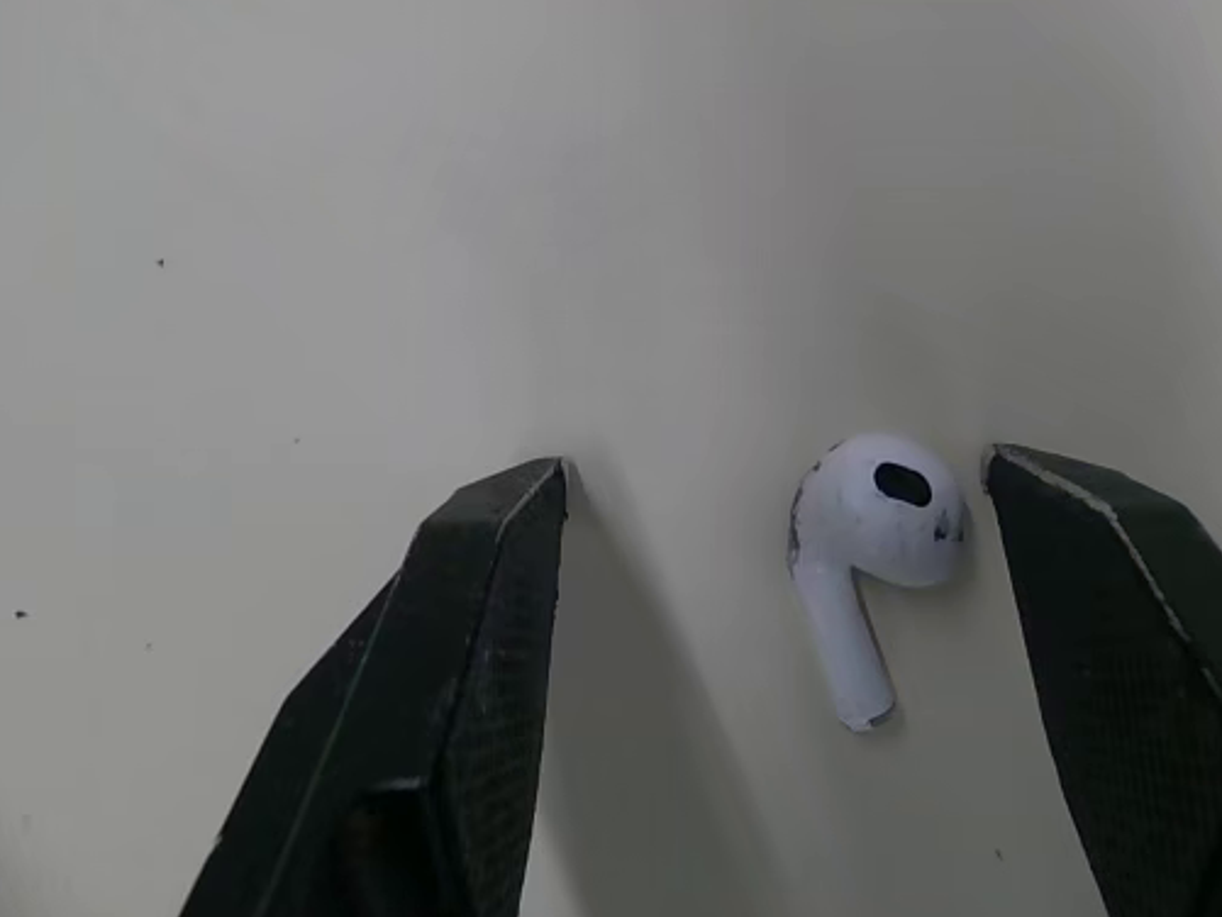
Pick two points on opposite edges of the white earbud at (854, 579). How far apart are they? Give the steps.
Real size ≈ 2.4 cm
Edges: (820, 654), (917, 443)
Size in pixels = √((917 − 820)² + (654 − 443)²) = 232 px
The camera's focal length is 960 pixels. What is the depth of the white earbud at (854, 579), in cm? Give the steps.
Depth = focal length × real size ÷ size in pixels = 960 × 2.4 ÷ 232 = 9.9 cm
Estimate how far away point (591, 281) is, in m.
0.10
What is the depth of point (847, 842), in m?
0.10
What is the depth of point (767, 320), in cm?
10.3
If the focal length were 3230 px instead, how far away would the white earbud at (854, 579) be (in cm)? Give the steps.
Depth = focal length × real size ÷ size in pixels = 3230 × 2.4 ÷ 232 = 33.4 cm
